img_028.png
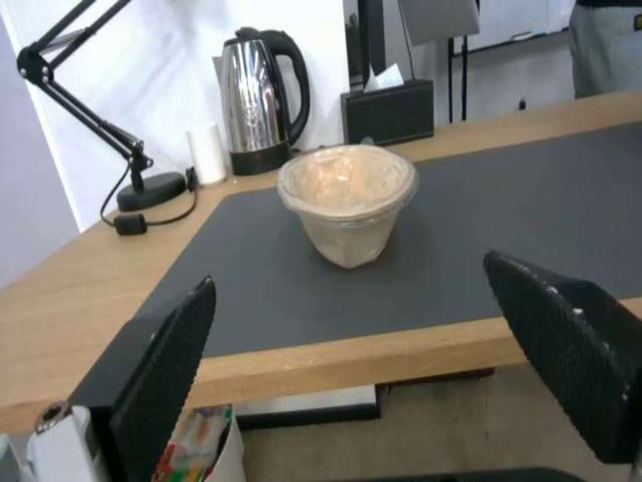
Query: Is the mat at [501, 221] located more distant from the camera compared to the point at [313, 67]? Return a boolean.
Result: False
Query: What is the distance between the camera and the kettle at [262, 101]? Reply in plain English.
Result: Its depth is about 70.1 centimetres.
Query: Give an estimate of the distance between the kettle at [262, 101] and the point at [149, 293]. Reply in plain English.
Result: About 44.1 centimetres.
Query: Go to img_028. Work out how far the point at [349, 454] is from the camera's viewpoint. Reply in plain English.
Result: It's roughly 112.6 centimetres from the lens.
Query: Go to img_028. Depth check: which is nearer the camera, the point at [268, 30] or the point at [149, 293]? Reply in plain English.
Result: Closer: the point at [149, 293]
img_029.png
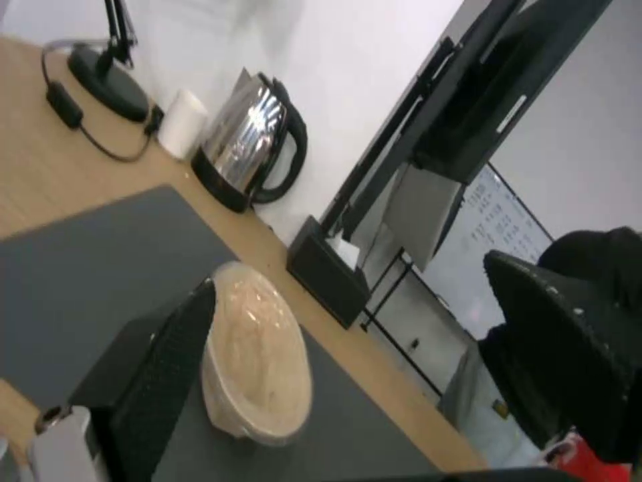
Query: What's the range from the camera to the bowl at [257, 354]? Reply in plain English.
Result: It's roughly 41.1 centimetres from the lens.
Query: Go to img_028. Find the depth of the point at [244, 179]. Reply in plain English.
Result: Close to 72.2 centimetres.
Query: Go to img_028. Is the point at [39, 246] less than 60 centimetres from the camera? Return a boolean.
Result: False
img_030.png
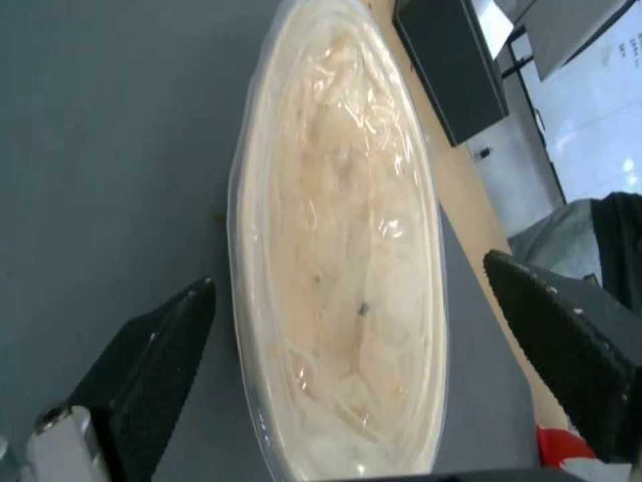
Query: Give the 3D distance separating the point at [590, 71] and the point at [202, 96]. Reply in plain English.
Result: It comes to 269.7 centimetres.
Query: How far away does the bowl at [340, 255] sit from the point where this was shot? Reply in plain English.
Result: Looks like 18.3 centimetres.
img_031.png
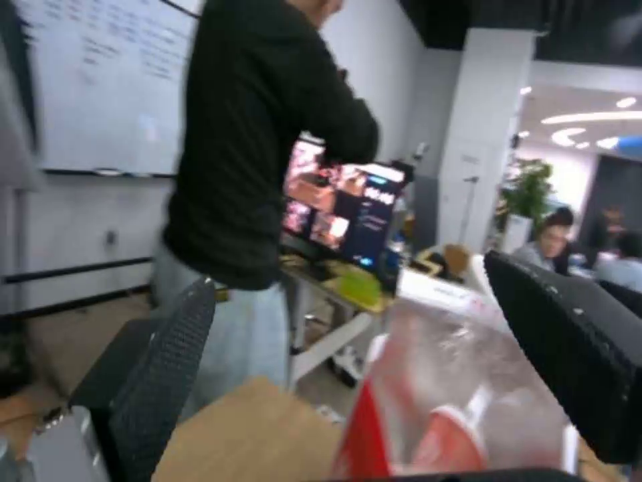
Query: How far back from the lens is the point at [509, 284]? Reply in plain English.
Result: Its depth is about 10.4 centimetres.
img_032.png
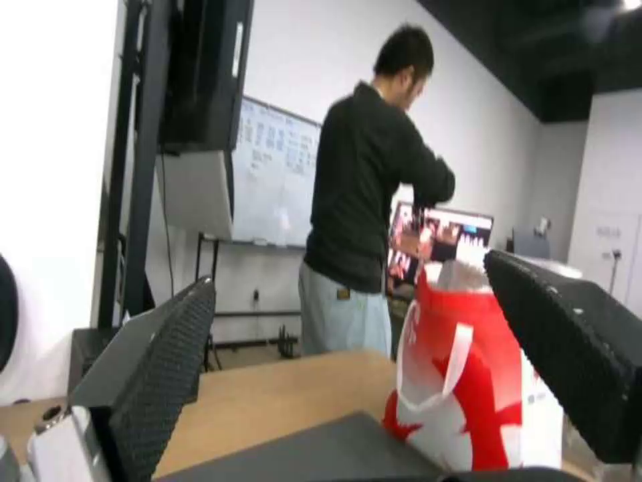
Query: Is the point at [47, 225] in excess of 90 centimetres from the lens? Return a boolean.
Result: False
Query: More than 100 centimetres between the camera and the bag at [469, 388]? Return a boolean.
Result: False
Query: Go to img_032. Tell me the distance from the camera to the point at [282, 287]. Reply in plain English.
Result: Roughly 313.1 centimetres.
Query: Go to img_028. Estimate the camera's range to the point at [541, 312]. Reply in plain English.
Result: I'd estimate 9.3 centimetres.
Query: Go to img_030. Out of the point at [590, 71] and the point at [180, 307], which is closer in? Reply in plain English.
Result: the point at [180, 307]
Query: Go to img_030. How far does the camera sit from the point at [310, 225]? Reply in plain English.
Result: The camera is 17.4 centimetres from the point at [310, 225].
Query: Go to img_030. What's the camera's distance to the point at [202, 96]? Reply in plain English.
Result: About 17.1 centimetres from the camera.
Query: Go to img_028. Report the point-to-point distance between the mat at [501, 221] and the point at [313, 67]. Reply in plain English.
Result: I get 58.6 centimetres.
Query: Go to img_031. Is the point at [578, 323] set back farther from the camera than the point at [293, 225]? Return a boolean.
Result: False
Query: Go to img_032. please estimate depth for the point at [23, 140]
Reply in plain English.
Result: I'd estimate 51.6 centimetres.
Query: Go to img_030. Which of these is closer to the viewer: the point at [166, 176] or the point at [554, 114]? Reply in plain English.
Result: The closer one is the point at [166, 176].
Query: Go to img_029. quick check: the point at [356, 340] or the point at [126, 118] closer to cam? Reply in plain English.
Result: The point at [126, 118], it seems.
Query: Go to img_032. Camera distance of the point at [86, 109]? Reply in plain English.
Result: Depth: 55.6 centimetres.
